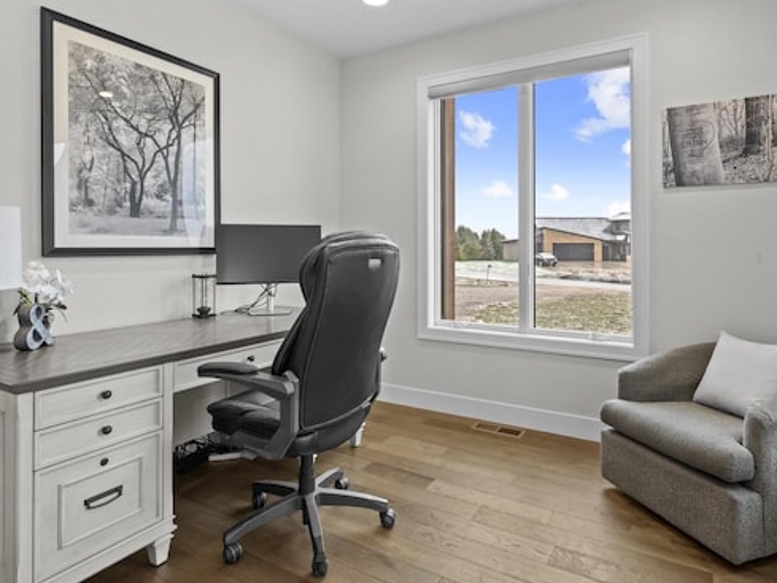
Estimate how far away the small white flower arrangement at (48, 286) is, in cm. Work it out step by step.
Opposite edges: (22, 276), (72, 293)
Physical span: about 21.1 cm
Span in pixels = sqrt((72 - 22)^2 + (293 - 276)^2) = 53 px
Focal length: about 500 px
Distance = focal length * physical span / span in pixels = 500 * 21.1 / 53 = 199.1 cm
